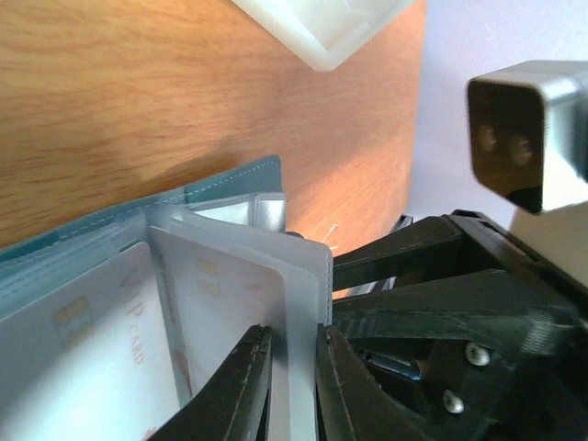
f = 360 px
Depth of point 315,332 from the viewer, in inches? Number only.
3.5
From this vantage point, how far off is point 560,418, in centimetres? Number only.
10.1
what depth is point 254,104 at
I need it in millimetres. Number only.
166
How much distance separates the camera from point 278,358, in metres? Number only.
0.096
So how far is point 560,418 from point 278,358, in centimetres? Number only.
8.2
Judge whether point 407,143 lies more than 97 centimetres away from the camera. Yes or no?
no
